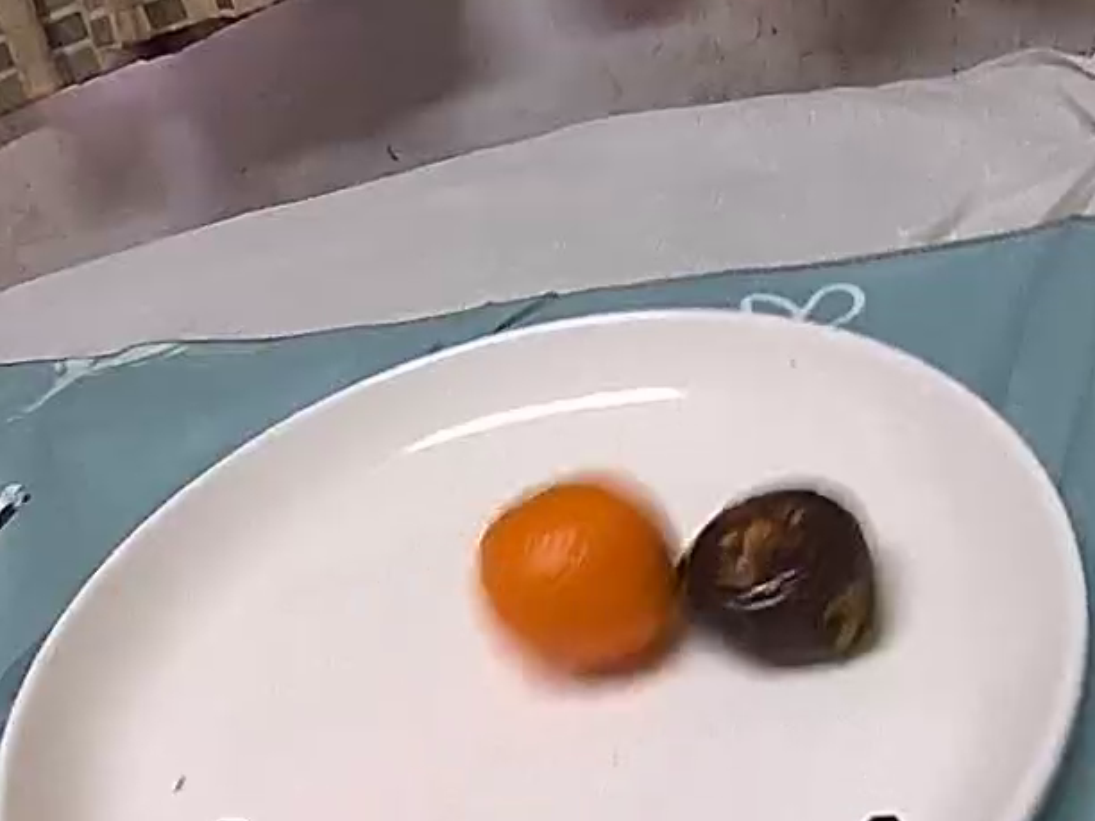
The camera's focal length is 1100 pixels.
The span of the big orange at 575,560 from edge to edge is 4.2 centimetres.
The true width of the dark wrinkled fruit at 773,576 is 4.2 centimetres.
